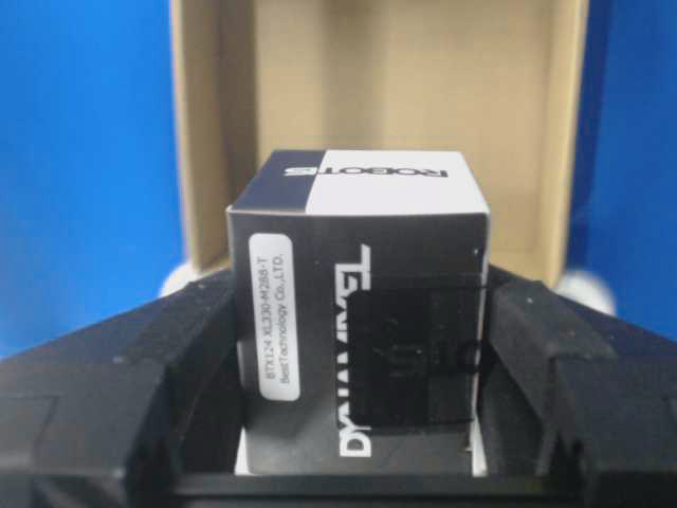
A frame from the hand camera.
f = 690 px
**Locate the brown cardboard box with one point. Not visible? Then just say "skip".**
(200, 127)

